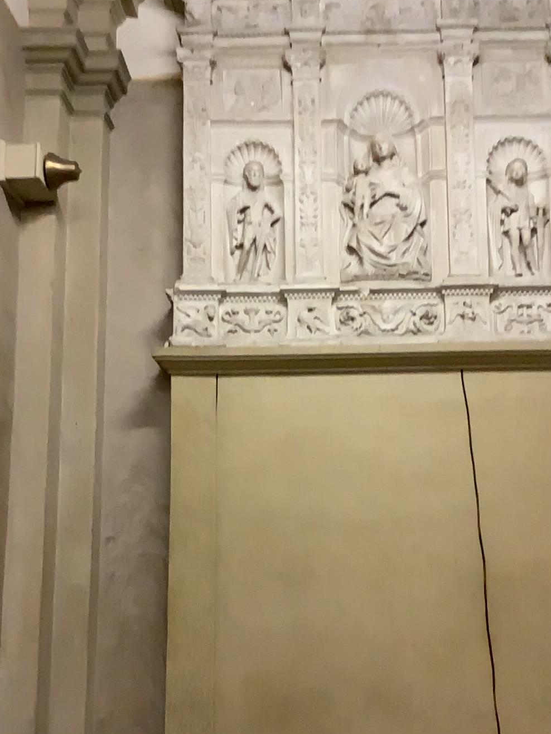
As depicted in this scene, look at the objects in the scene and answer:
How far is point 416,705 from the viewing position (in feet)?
13.0

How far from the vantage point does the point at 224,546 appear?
4.18 meters

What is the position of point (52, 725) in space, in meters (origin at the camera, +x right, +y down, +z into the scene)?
(-1.03, 1.66, 4.07)

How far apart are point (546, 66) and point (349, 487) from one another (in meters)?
2.47

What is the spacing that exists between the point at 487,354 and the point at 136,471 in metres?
1.85

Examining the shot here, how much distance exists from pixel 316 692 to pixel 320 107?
294 cm

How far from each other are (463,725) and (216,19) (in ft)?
12.4

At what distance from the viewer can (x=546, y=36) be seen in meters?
4.78

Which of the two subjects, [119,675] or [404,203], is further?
[404,203]

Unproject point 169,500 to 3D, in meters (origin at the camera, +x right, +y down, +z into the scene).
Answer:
(-0.51, 0.64, 4.28)

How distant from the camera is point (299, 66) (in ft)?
15.8

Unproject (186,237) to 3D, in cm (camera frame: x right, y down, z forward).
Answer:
(-45, -65, 456)

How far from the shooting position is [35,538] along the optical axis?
421 cm

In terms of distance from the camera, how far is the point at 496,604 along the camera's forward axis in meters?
4.04

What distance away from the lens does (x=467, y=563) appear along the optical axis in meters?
4.09

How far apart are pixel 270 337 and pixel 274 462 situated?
619 millimetres

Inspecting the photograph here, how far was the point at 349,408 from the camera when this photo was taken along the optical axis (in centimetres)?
429

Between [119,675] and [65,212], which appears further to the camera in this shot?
[65,212]

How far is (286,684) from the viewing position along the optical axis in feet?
13.2

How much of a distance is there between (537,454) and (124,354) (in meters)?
2.14
